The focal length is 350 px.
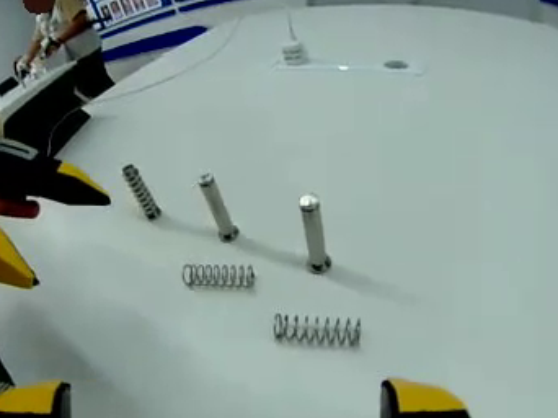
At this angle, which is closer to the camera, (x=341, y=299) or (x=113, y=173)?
(x=341, y=299)

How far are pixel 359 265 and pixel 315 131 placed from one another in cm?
18.8

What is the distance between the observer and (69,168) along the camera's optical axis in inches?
8.55

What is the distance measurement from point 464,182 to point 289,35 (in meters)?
0.63

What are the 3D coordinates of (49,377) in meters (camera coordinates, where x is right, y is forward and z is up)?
(-0.166, 0.190, -0.126)

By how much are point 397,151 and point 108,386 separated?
0.31 meters

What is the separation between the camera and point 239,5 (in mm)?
2290

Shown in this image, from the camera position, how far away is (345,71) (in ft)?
1.62

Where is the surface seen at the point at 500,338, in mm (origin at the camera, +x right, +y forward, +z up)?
(134, 162, -73)

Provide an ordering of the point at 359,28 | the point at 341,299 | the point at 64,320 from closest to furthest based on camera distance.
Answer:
the point at 341,299
the point at 64,320
the point at 359,28

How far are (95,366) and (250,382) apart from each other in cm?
11.4

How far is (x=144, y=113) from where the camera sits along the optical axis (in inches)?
21.42

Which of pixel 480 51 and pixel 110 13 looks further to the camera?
pixel 110 13

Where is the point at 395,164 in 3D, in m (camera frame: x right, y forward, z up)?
(0.107, 0.300, 0.041)

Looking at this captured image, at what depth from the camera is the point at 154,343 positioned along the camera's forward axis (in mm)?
206

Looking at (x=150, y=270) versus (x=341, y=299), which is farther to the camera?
(x=150, y=270)

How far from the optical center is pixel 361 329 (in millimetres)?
190

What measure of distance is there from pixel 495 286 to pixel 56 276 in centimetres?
36.6

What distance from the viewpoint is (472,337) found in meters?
0.17

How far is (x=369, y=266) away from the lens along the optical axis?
223 millimetres

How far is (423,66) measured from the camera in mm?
464

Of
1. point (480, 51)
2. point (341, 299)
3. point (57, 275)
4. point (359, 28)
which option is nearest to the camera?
point (341, 299)

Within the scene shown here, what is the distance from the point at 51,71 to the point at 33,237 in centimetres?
220.3
